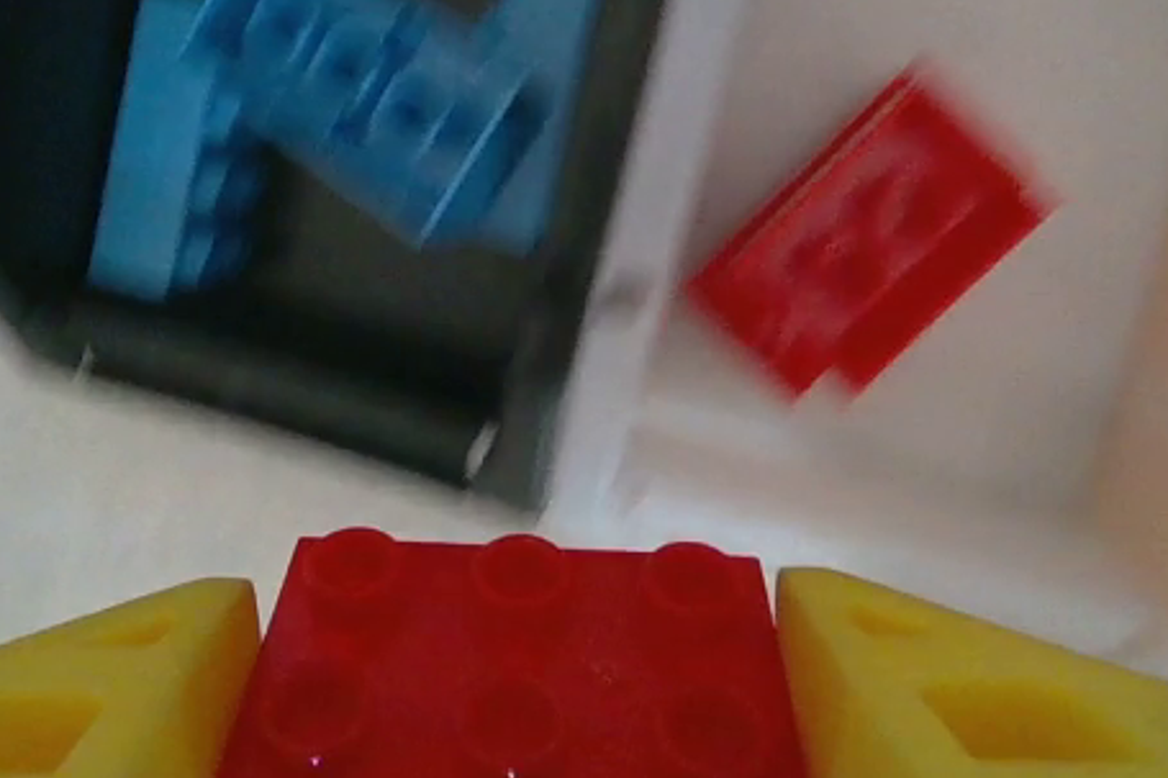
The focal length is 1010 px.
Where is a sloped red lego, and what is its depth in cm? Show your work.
Location: (522, 694)
Endpoints: (247, 694), (786, 694)
Span in the image = 786 − 247 = 539 px
Actual span ≈ 4.3 cm
Distance from the camera = focal length × actual span / span in the image = 1010 × 4.3 / 539 = 8.1 cm
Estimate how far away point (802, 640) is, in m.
0.079
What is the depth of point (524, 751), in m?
0.075
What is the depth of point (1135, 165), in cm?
21.1
